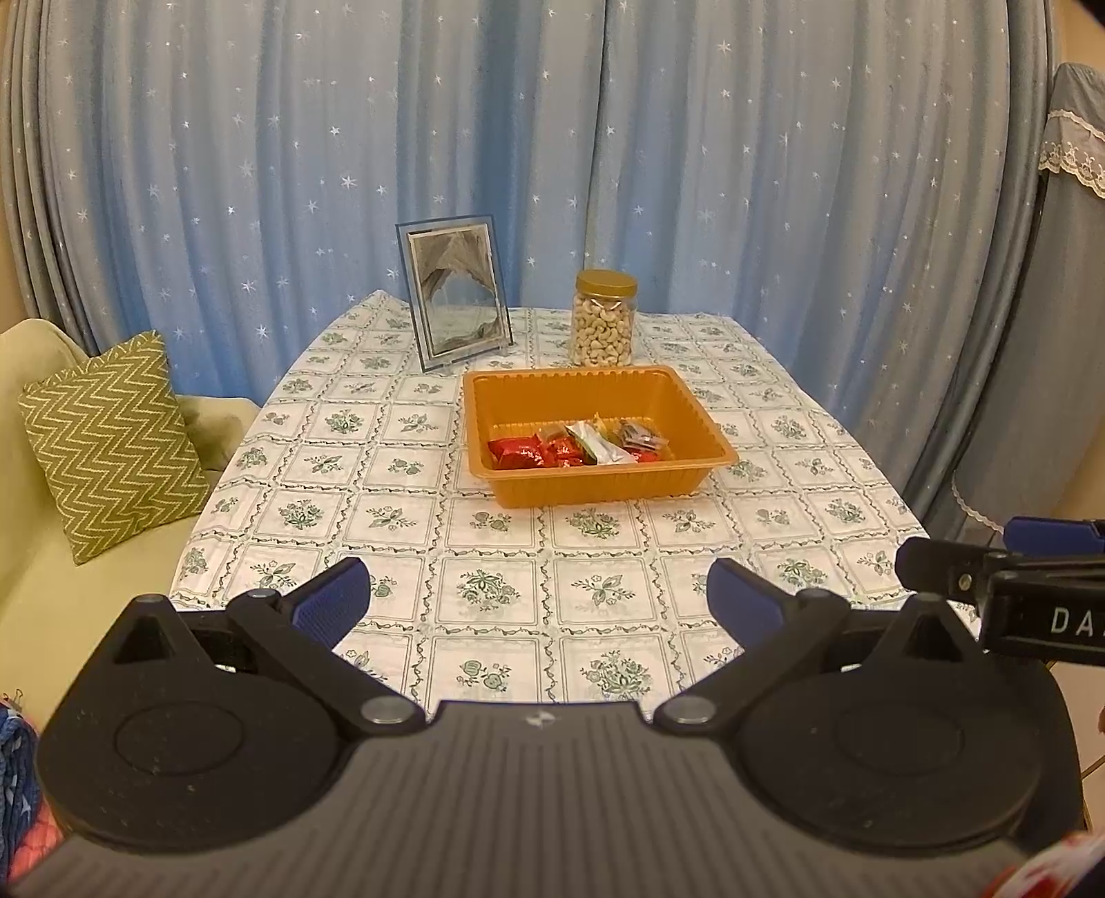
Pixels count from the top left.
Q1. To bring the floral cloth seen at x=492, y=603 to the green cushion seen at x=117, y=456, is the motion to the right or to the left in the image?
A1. left

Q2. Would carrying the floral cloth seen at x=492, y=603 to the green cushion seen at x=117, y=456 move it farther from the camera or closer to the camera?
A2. farther

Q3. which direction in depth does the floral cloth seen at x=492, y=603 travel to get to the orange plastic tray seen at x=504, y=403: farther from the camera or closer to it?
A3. farther

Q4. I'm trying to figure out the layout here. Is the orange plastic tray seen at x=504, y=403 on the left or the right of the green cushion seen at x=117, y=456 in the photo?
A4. right

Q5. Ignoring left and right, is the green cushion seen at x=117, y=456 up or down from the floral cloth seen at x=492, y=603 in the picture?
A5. up

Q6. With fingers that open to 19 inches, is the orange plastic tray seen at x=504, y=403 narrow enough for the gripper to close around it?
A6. yes

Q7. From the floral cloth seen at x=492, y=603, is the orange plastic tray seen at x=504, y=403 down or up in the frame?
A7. up

